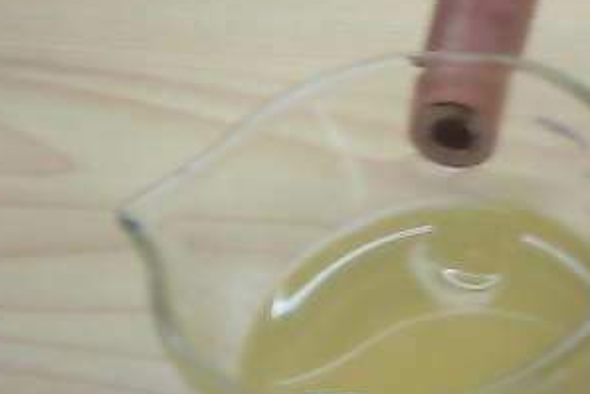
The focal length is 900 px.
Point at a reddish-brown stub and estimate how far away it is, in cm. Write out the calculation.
Position in the image: (474, 42)
Endpoints: (427, 36), (512, 61)
Apparent size = √((512 − 427)² + (61 − 36)²) = 89 px
Real size ≈ 1.5 cm
Depth = focal length × real size / apparent size = 900 × 1.5 / 89 = 15.2 cm
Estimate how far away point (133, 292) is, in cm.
18.1
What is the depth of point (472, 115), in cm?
13.5
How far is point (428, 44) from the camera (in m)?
0.15
